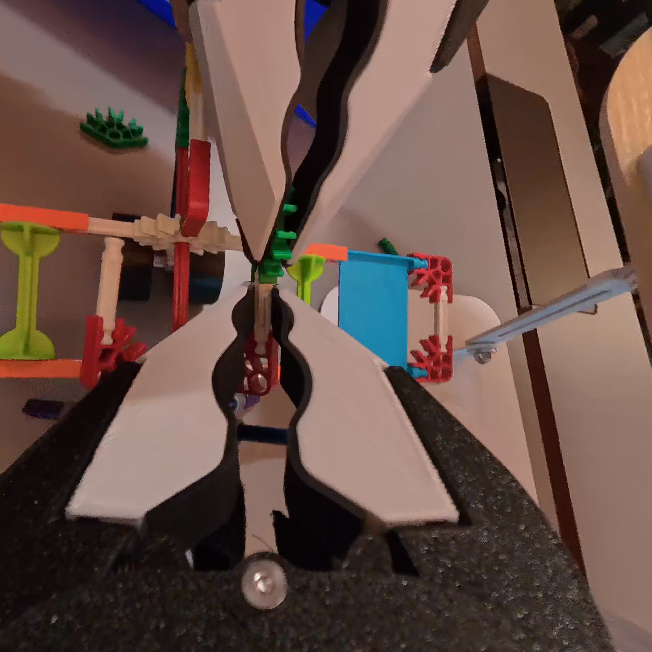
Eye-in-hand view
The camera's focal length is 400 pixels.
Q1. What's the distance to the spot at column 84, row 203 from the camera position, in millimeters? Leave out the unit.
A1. 206

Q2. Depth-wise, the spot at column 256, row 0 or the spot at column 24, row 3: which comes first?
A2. spot at column 256, row 0

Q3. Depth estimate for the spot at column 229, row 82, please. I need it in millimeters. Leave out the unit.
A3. 91

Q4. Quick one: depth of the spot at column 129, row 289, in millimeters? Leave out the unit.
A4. 183

